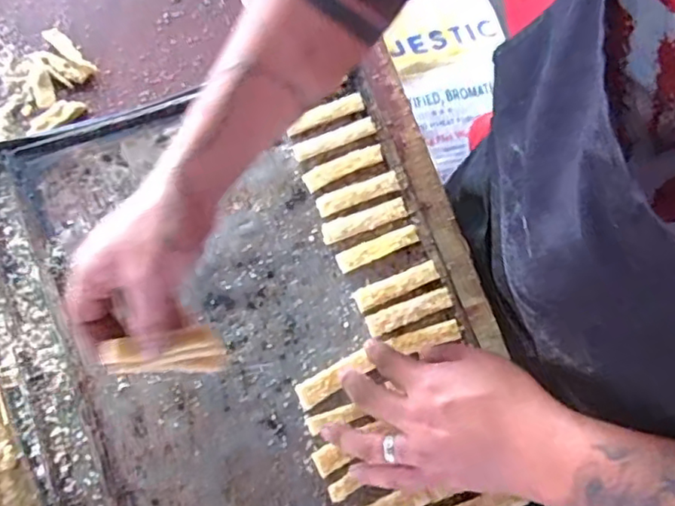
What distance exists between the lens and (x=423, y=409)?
41.3cm

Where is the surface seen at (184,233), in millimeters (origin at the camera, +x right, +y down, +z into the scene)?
(-102, -13, 398)

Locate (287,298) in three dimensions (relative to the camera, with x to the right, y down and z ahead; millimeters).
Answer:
(-44, 40, 523)

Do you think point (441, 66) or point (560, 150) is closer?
point (560, 150)

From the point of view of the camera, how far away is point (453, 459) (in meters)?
0.402

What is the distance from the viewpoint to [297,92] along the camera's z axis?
0.416 meters

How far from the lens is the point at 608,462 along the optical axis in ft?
1.158

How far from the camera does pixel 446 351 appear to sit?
18.15 inches

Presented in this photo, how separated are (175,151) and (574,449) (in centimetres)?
31.8

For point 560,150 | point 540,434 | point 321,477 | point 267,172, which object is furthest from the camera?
point 267,172

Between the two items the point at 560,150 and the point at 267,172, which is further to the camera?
the point at 267,172

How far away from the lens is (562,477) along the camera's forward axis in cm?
36.6

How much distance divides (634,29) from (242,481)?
42.1cm

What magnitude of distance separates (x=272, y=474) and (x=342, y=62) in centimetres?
32.8

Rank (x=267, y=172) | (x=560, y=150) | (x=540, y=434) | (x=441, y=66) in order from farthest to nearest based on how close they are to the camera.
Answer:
1. (x=441, y=66)
2. (x=267, y=172)
3. (x=540, y=434)
4. (x=560, y=150)

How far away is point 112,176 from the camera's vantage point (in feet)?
1.772

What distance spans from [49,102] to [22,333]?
9.12 inches

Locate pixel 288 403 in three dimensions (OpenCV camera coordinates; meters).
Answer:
(-0.041, 0.127, 0.502)

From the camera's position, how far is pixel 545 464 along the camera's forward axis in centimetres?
37.2

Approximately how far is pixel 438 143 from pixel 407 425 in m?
0.988

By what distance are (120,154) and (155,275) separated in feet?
0.668

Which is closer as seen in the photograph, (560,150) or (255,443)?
(560,150)

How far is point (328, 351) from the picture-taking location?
1.681 feet
